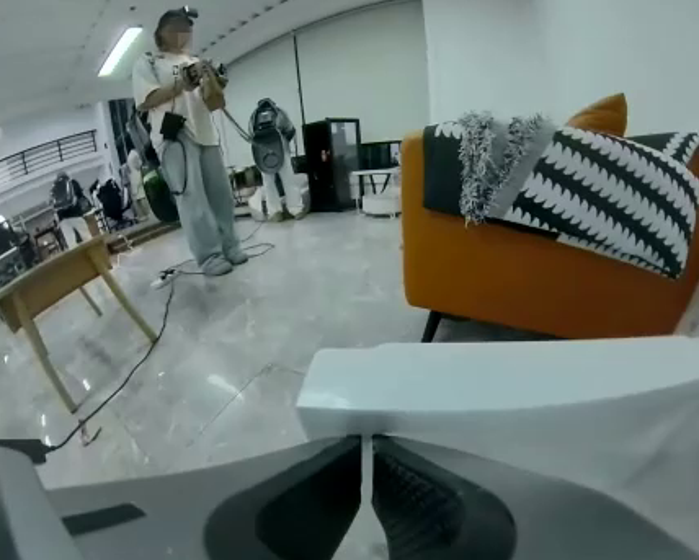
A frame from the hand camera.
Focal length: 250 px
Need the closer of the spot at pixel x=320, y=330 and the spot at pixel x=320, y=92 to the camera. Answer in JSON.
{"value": "spot at pixel x=320, y=330"}
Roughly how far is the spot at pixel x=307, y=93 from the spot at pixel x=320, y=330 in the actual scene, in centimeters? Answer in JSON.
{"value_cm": 342.0}
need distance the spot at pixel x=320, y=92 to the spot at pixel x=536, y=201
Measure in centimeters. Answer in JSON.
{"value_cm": 345.4}
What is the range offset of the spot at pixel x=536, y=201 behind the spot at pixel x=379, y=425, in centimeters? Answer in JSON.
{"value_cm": 24.2}
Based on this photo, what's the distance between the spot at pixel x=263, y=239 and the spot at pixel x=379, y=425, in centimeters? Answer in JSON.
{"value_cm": 224.2}
